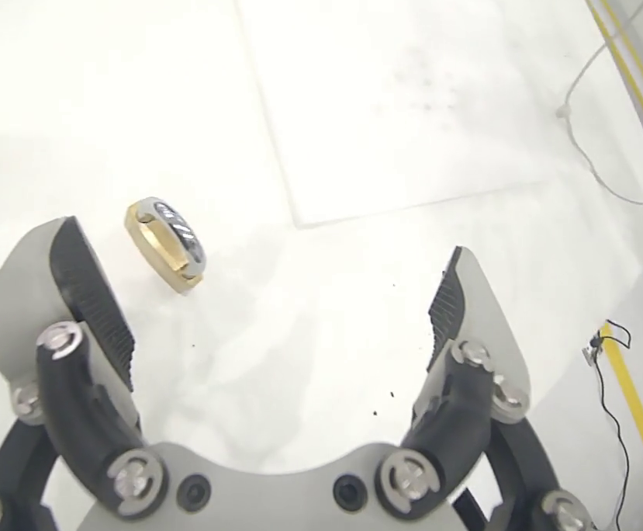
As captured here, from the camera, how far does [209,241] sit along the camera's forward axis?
20.0 cm

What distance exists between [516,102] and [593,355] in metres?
1.492

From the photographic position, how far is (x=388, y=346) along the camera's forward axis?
0.842 feet

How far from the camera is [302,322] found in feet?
0.738

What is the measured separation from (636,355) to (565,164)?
1729mm

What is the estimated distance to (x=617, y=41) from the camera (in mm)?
2292

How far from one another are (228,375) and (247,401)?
0.018 metres

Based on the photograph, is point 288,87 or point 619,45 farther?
point 619,45

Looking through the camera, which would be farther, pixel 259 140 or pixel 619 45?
pixel 619 45

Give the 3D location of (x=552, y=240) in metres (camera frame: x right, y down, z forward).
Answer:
(0.222, -0.025, 0.373)

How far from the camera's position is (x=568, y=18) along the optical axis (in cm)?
48.1

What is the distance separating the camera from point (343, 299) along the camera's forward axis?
24.2cm

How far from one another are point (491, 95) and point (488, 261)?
0.163m

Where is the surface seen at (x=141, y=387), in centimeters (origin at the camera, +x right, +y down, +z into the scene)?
(-8.7, 6.0, 17.6)

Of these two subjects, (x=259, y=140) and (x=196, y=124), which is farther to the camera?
(x=259, y=140)

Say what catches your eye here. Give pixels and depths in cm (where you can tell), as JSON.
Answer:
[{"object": "lock", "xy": [167, 246]}, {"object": "thin white sheet", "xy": [388, 82], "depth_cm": 28.4}]

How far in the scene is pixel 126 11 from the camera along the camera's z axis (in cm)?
18.7

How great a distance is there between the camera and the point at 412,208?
281 mm
